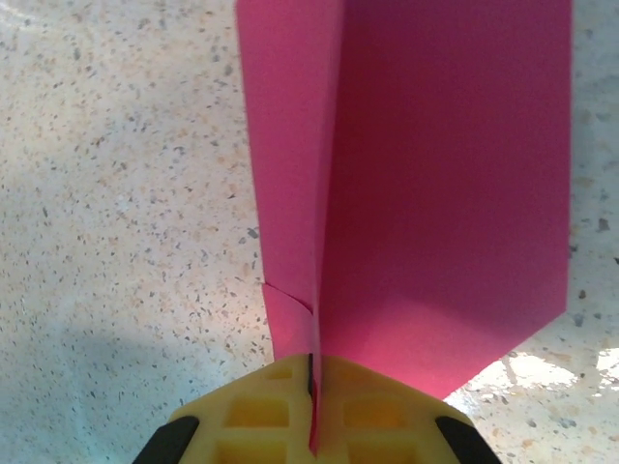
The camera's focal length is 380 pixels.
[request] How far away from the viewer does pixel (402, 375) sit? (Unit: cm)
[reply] I'd say 12 centimetres.
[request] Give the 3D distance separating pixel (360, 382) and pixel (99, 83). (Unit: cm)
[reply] roughly 17 centimetres
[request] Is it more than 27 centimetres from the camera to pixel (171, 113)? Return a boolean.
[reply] False
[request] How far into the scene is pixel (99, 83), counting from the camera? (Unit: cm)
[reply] 16 centimetres or so.
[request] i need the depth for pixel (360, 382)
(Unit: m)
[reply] Roughly 0.07 metres.
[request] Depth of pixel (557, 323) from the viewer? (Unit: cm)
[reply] Around 10 centimetres.
